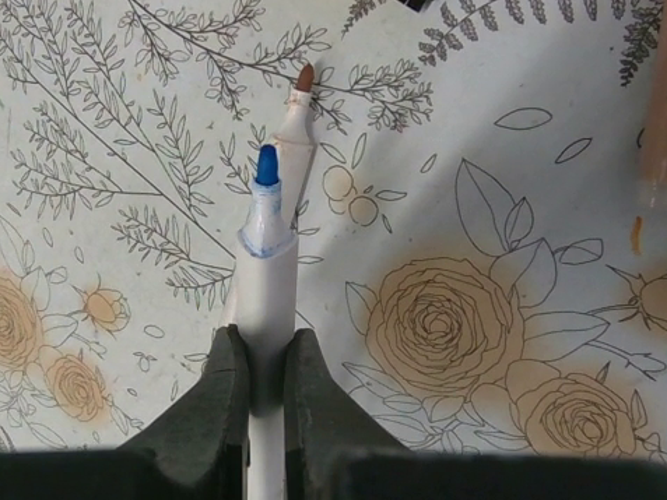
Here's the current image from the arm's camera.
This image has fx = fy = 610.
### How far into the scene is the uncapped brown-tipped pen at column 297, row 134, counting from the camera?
16 centimetres

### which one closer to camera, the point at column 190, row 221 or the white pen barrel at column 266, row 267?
the white pen barrel at column 266, row 267

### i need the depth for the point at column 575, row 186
15 centimetres

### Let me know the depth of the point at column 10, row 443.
24 centimetres

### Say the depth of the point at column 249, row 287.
12 centimetres

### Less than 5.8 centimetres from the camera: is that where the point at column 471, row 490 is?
yes

